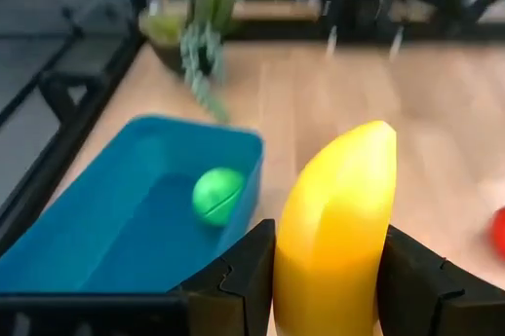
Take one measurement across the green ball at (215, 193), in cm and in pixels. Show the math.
Real size ≈ 4.6 cm
Edge pixels: (203, 220), (227, 169)
Apparent size = sqrt((227 - 203)^2 + (220 - 169)^2) = 56 px
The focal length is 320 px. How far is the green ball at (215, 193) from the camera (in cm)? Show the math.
Distance from the camera = focal length * real size / apparent size = 320 * 4.6 / 56 = 26.3 cm
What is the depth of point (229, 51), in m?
0.506
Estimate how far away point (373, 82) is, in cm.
45.2
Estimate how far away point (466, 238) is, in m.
0.282
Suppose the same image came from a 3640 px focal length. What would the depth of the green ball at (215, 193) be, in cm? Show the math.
Distance from the camera = focal length * real size / apparent size = 3640 * 4.6 / 56 = 299.0 cm
